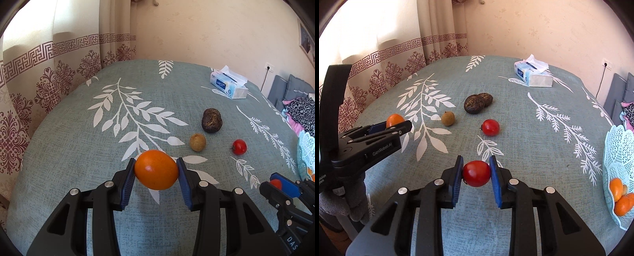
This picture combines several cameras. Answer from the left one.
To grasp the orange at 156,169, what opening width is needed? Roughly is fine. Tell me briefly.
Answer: That'd be about 4 cm.
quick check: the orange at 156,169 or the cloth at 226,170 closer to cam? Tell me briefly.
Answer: The orange, I think.
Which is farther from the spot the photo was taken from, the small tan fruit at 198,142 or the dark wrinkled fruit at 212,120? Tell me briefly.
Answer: My answer is the dark wrinkled fruit.
